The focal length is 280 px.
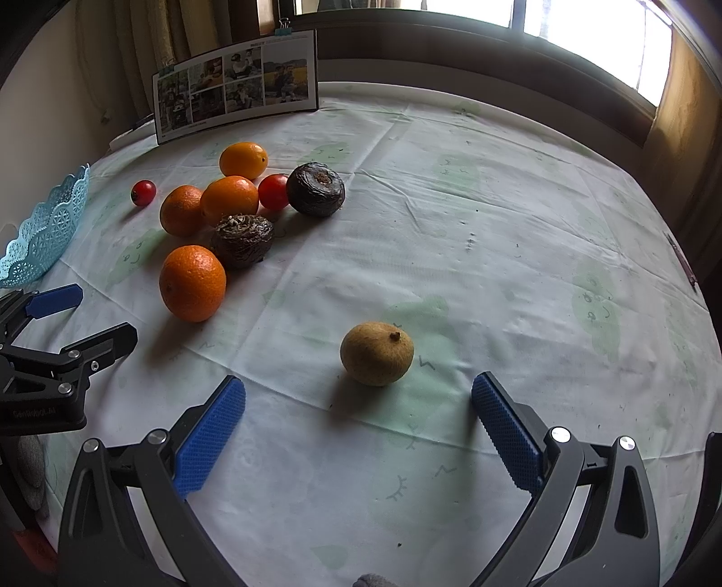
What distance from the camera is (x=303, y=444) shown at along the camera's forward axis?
3.86 inches

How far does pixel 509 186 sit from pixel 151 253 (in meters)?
0.305

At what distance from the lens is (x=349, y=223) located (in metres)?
0.174

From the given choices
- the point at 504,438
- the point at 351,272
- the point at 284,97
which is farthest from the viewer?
the point at 284,97

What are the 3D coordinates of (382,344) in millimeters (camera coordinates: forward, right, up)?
(100, 9, -17)

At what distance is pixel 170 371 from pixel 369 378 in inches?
4.00

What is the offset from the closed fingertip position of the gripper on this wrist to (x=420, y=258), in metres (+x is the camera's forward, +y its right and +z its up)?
(0.025, 0.034, 0.058)

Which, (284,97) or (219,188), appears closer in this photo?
(219,188)

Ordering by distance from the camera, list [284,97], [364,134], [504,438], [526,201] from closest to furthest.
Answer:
[504,438]
[526,201]
[364,134]
[284,97]

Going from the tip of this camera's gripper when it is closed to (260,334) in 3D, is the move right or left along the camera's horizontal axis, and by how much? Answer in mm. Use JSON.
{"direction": "left", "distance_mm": 49}

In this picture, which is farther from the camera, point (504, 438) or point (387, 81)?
point (387, 81)

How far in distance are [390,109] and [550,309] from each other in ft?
1.136

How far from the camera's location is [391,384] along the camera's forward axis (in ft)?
0.371

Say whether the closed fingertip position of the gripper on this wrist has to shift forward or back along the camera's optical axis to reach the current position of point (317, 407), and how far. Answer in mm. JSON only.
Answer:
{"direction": "back", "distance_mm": 22}

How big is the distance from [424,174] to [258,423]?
0.216 meters

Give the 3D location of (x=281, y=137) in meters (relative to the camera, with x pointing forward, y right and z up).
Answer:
(0.274, -0.090, 0.185)

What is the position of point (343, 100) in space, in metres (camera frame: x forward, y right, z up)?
(0.364, -0.024, 0.316)

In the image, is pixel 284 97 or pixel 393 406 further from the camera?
pixel 284 97

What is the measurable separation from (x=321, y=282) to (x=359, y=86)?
0.412 m

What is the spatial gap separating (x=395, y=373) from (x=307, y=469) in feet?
0.171

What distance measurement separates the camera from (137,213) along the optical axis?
206 millimetres

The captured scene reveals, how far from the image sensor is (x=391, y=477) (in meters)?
0.090

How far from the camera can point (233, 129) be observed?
1.037 feet

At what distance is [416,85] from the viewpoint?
1.792 feet

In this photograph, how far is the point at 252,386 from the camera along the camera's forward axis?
0.113 m

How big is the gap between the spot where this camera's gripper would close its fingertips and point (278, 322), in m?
0.047

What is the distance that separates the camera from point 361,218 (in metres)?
0.177
